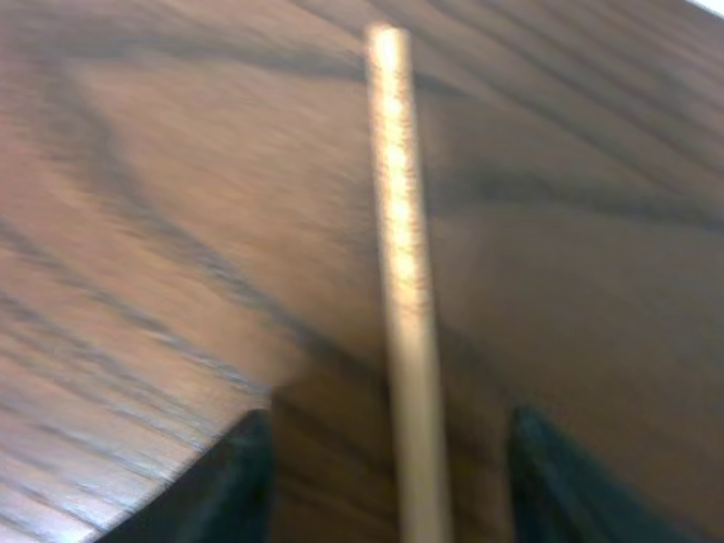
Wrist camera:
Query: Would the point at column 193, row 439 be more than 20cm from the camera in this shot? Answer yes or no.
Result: no
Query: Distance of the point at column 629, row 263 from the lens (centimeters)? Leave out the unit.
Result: 11.7
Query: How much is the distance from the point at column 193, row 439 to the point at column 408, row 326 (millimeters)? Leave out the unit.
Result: 50
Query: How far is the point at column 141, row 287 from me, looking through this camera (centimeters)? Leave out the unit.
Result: 10.6
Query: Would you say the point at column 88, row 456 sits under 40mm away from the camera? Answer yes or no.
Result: no
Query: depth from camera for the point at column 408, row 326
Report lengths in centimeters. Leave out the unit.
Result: 10.8
